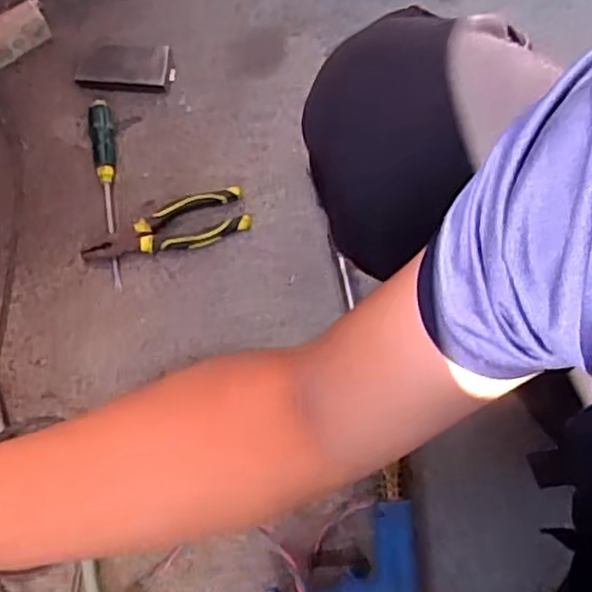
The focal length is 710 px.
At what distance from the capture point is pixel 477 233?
0.31m

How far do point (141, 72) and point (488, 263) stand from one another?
70.1cm

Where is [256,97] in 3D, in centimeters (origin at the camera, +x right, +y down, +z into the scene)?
(-4.9, -25.3, 90.0)

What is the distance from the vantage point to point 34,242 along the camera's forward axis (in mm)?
856

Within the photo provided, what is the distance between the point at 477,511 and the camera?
75.0cm

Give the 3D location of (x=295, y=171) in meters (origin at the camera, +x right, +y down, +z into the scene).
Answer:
(0.000, -0.152, 0.862)

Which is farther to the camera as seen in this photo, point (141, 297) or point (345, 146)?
point (141, 297)

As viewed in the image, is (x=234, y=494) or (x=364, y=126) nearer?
(x=234, y=494)

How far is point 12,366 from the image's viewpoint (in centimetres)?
81.5

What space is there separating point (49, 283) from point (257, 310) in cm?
24.6

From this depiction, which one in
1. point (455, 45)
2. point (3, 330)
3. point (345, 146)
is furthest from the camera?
point (3, 330)

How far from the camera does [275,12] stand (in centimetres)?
93.3

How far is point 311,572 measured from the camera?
0.74 metres

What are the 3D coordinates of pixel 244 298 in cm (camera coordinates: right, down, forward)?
(-6.0, 0.3, 82.9)

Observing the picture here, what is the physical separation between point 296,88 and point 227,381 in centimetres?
59.0

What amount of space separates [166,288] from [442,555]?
0.42m

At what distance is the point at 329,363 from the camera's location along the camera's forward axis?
398 millimetres

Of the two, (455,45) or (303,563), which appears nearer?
(455,45)

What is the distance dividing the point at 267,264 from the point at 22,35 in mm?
432

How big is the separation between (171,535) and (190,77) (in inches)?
25.99

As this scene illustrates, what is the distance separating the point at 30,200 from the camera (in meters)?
0.87

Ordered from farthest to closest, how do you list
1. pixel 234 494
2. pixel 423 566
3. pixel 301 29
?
pixel 301 29, pixel 423 566, pixel 234 494

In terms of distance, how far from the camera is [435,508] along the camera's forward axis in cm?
75.6
